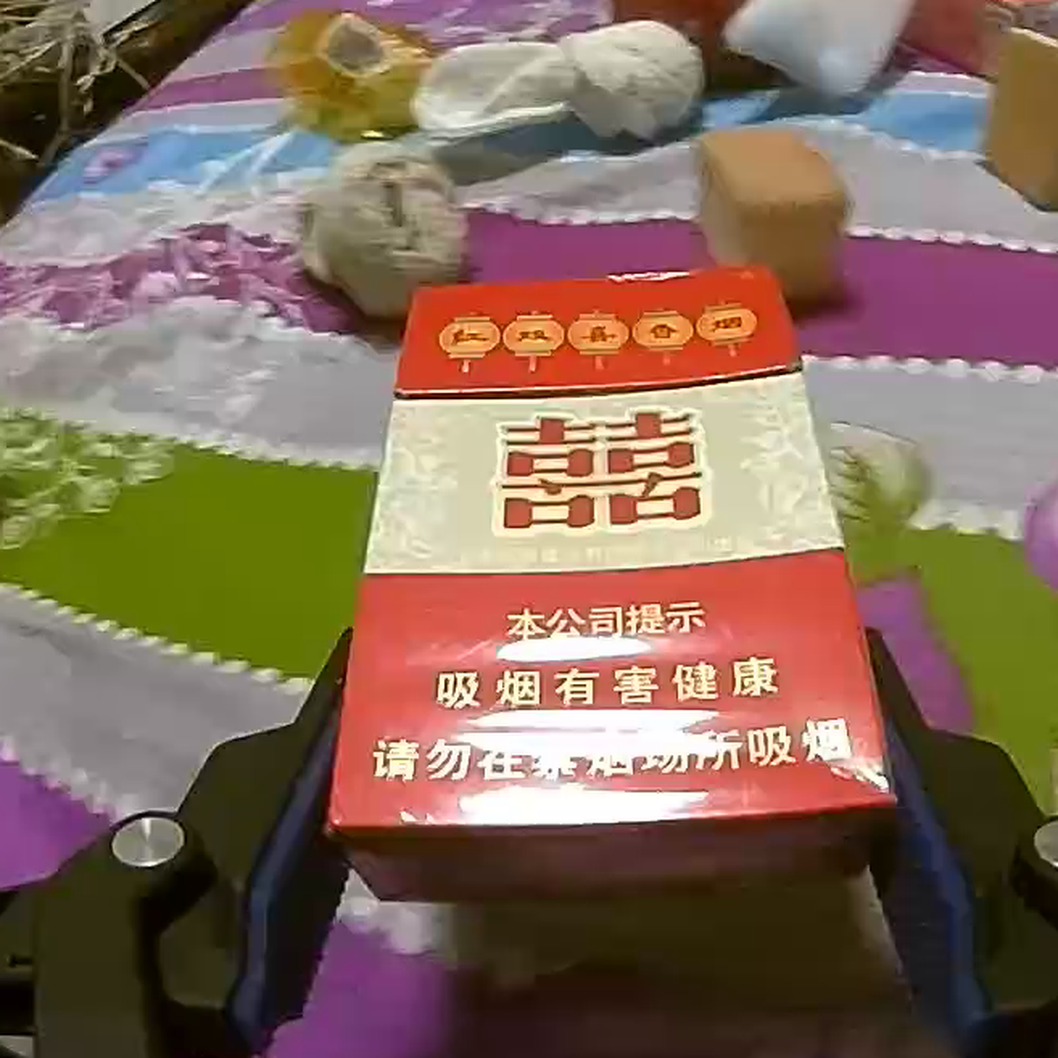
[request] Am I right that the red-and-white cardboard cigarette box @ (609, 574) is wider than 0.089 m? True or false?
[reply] false
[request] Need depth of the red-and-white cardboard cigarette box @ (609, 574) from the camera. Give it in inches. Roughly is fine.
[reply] Approximately 4 in.
